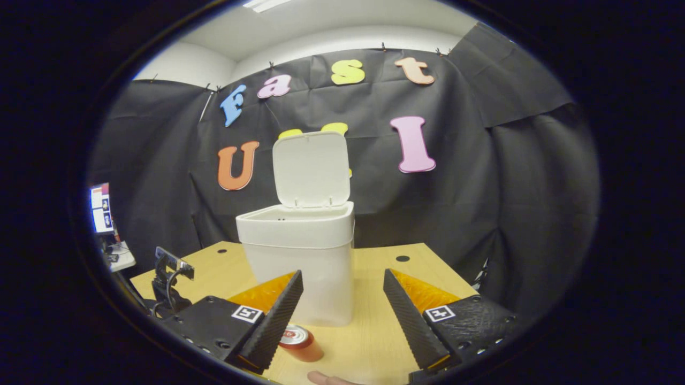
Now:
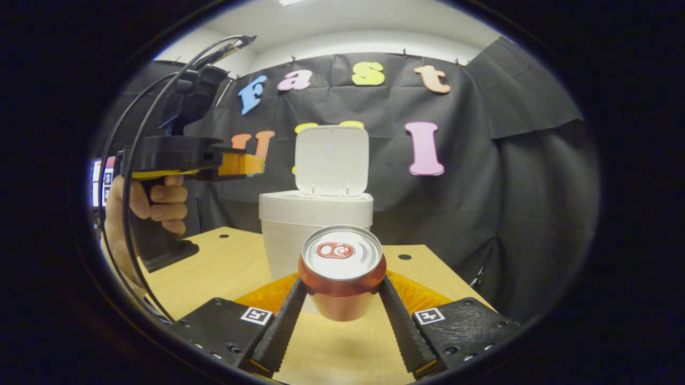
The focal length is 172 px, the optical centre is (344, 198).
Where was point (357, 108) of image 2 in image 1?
[339, 109]
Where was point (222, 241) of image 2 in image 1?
[220, 257]
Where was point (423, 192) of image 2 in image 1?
[416, 189]
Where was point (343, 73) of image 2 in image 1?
[322, 74]
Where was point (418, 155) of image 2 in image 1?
[407, 151]
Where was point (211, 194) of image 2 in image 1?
[206, 210]
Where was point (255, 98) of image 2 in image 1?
[237, 109]
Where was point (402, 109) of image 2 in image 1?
[386, 105]
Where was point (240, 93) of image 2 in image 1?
[221, 105]
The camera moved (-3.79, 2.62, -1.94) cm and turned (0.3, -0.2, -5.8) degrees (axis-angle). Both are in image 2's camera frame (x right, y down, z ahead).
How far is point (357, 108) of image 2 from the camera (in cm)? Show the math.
Same point in image 1: (339, 109)
Lens distortion: too large to triangulate
Depth by eye ≈ 76.3 cm
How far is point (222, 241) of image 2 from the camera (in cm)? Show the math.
Same point in image 1: (220, 257)
Lens distortion: too large to triangulate
Depth by eye ≈ 63.3 cm
